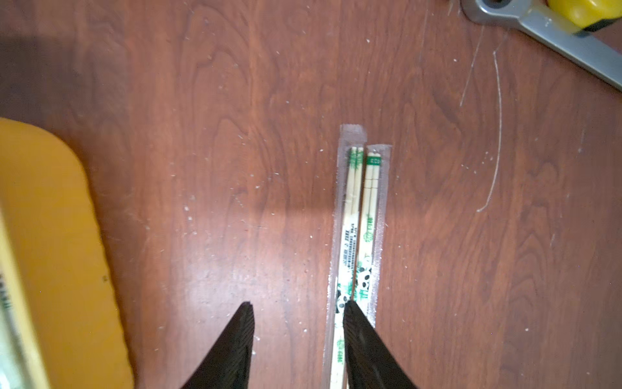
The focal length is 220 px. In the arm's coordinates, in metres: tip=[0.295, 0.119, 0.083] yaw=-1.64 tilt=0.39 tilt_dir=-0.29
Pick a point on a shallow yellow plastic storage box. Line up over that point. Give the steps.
Shallow yellow plastic storage box: at (52, 260)
Spot straight below the gripper: (295, 253)
Gap right in the image ≈ -0.140 m
Gap up in the image ≈ 0.011 m (measured in the arm's xy plane; from this camera angle, the point appears below the landing spot)
Image right, in the arm's axes = (cos(yaw), sin(yaw)) = (cos(-1.64), sin(-1.64)) = (-0.069, -0.998)
Image up, in the arm's axes = (-sin(yaw), cos(yaw)) = (0.998, -0.069)
Move = gap right × image right + gap up × image up = -0.140 × (-0.069, -0.998) + 0.011 × (0.998, -0.069) = (0.021, 0.139) m
Goal = tip + move = (0.295, 0.119) + (0.021, 0.139) = (0.316, 0.258) m
Length of the move = √(0.021² + 0.139²) = 0.141 m
Already lined up (within 0.02 m)? 0.141 ≥ 0.02, so no
